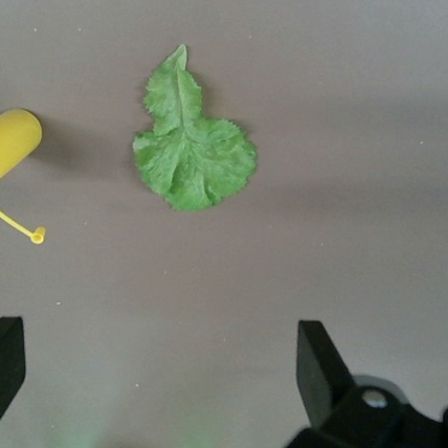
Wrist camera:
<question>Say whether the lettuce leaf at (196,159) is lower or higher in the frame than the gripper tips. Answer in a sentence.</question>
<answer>In the frame, the lettuce leaf at (196,159) appears higher than the gripper tips.</answer>
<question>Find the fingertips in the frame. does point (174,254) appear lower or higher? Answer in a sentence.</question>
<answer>Point (174,254) is higher in the frame.</answer>
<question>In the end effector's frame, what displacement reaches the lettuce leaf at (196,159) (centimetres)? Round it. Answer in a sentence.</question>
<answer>Expressed in the hand's own frame, the displacement to the lettuce leaf at (196,159) is 1 centimetre right, 2 centimetres up and 33 centimetres forward.</answer>
